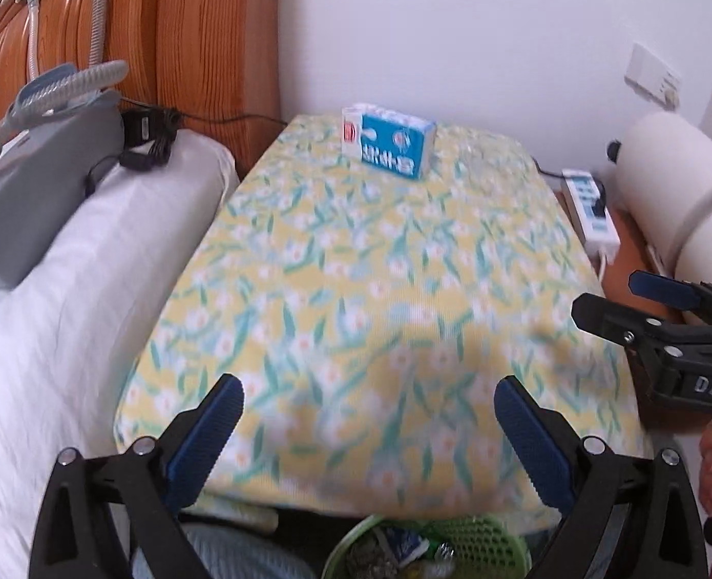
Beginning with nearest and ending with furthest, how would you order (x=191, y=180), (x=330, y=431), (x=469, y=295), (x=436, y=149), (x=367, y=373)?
(x=330, y=431) → (x=367, y=373) → (x=469, y=295) → (x=191, y=180) → (x=436, y=149)

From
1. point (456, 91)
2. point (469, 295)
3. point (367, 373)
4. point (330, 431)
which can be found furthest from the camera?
point (456, 91)

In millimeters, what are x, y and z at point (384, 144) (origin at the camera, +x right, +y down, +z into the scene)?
(31, -162, 325)

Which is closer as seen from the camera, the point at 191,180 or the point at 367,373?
the point at 367,373

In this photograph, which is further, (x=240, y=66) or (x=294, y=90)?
(x=294, y=90)

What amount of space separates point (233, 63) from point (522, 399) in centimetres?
43.4

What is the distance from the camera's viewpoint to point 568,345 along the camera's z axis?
20.8 centimetres

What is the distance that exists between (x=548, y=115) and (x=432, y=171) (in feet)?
1.073

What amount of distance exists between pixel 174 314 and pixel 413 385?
0.180 m

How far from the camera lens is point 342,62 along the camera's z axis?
0.424m

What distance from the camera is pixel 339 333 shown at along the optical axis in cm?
21.2

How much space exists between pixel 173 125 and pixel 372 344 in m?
0.320

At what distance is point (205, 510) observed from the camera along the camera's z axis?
0.192 meters

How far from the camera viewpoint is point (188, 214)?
0.280 m

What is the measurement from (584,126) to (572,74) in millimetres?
112

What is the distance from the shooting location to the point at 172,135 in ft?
0.901

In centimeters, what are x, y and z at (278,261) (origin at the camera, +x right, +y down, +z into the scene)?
(-6.3, -2.3, 25.1)

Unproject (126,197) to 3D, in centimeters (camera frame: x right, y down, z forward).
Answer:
(-21.9, -8.8, 23.2)

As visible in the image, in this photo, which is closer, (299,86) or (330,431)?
(330,431)

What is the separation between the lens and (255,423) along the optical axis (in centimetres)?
16.7

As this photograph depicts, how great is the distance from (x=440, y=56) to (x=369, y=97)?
14.3 centimetres

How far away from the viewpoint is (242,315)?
21.5 cm

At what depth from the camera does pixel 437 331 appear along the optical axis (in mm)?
216
